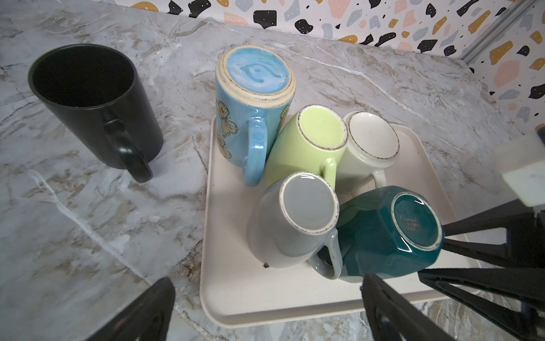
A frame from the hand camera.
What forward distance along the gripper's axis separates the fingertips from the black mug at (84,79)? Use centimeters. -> Approx. 16.3 centimeters.
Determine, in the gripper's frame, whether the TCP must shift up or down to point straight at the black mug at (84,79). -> To aim directly at the black mug at (84,79), the end effector must shift, in its own frame, up.
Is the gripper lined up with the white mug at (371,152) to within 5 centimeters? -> no
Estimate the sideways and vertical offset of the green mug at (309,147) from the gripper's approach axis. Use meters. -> The sideways and vertical offset from the gripper's axis to the green mug at (309,147) is 0.038 meters right and 0.030 meters up.
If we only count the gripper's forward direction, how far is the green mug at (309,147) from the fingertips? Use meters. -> Approx. 0.111 meters.
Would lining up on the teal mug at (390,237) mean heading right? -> yes
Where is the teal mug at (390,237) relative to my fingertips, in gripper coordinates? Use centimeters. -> In the end effector's own frame, reaching the teal mug at (390,237) takes a move of 9.7 centimeters right, 2.1 centimeters down and 5.4 centimeters forward.
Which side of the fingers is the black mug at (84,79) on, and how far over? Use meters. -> Probably 0.197 meters left.
